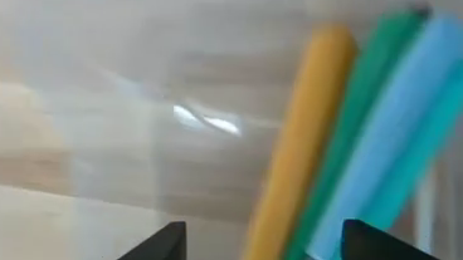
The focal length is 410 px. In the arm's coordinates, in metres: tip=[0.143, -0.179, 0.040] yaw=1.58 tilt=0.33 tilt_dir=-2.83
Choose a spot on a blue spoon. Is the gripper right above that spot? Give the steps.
Blue spoon: pixel (407, 124)
Going straight down, the gripper lands at: (266, 217)
Gap right in the image ≈ 0.045 m
Gap up in the image ≈ 0.032 m
Image right, in the arm's axes = (cos(yaw), sin(yaw)) = (cos(1.58), sin(1.58)) = (-0.009, 1.000)
Image up, in the arm's axes = (-sin(yaw), cos(yaw)) = (-1.000, -0.009)
Move = gap right · image right + gap up · image up = 0.045 · (-0.009, 1.000) + 0.032 · (-1.000, -0.009) = (-0.032, 0.045) m
Goal = tip + move = (0.143, -0.179) + (-0.032, 0.045) = (0.111, -0.134) m
Length of the move = √((-0.032)² + 0.045²) = 0.055 m
Lined up (within 0.02 m)? 0.055 ≥ 0.02, so no
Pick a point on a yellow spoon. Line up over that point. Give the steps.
Yellow spoon: pixel (293, 175)
Going straight down, the gripper lands at: (266, 217)
Gap right in the image ≈ 0.010 m
Gap up in the image ≈ 0.015 m
Image right, in the arm's axes = (cos(yaw), sin(yaw)) = (cos(1.58), sin(1.58)) = (-0.009, 1.000)
Image up, in the arm's axes = (-sin(yaw), cos(yaw)) = (-1.000, -0.009)
Move = gap right · image right + gap up · image up = 0.010 · (-0.009, 1.000) + 0.015 · (-1.000, -0.009) = (-0.015, 0.010) m
Goal = tip + move = (0.143, -0.179) + (-0.015, 0.010) = (0.128, -0.169) m
Length of the move = √((-0.015)² + 0.010²) = 0.018 m
Lined up before moving (within 0.02 m)? 0.018 < 0.02, so yes
